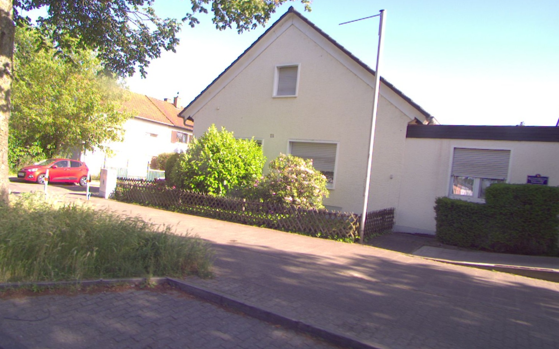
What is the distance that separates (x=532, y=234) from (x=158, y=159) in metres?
32.7

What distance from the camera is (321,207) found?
10816 mm

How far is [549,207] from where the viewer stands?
8054 millimetres

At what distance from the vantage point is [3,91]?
6.64 metres

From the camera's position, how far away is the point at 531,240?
27.6 feet

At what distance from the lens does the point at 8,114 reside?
676 cm

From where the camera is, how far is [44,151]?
25236 mm

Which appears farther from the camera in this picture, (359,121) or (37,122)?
(37,122)

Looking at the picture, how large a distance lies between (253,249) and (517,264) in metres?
5.14

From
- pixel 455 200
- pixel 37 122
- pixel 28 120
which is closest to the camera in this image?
pixel 455 200

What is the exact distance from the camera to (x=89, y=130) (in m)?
23.8

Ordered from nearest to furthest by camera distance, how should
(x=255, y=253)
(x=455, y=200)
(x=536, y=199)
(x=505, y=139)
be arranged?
(x=255, y=253) < (x=536, y=199) < (x=455, y=200) < (x=505, y=139)

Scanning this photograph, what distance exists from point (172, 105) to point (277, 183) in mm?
35544

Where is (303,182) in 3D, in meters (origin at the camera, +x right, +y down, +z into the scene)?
(0.67, 0.22, 10.55)

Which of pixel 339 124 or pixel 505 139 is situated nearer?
pixel 505 139

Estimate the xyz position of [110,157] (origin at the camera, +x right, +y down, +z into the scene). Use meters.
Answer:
(-12.91, -1.22, 28.74)

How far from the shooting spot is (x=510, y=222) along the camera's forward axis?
8379mm

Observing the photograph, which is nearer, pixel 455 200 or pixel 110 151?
pixel 455 200

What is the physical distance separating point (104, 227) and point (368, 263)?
4497 mm

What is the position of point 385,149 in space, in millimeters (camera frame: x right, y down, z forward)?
(3185, -708, 11459)

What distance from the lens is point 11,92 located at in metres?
6.79

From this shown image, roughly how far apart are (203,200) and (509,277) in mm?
8340

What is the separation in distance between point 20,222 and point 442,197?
9.79 meters
